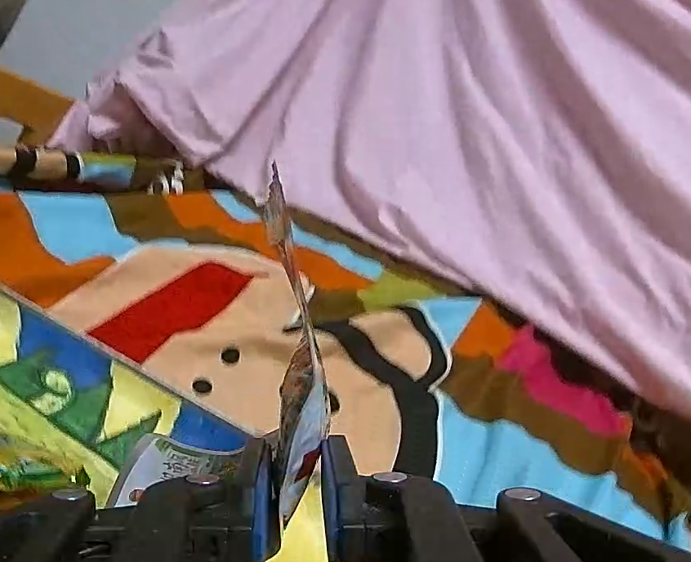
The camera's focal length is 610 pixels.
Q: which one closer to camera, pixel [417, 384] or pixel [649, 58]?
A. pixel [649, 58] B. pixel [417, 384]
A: B
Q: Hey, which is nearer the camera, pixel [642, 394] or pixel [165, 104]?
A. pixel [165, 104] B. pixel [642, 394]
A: B
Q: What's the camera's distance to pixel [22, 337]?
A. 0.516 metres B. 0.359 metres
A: B
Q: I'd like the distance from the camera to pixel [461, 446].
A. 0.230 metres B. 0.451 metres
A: B
